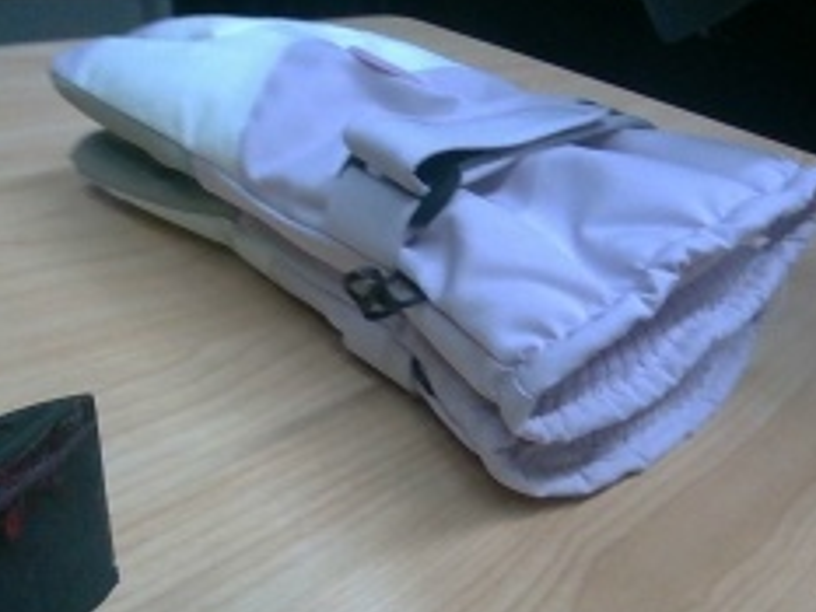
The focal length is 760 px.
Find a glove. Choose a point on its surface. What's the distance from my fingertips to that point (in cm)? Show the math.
Where the fingertips would meet: at (467, 453), depth ≈ 11.4 cm
Glove: at (541, 250), depth ≈ 16.3 cm
Ahead = object depth − fingertip depth = 16.3 − 11.4 = 4.9 cm
Right of the fingertips ≈ 2.0 cm
Down from the fingertips ≈ -4.0 cm
Total distance = √(ahead² + right² + down²) = √(4.9² + 2.0² + (-4.0)²) = 6.6 cm
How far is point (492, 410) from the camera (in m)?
0.165
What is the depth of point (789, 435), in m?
0.216
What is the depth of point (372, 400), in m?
0.210
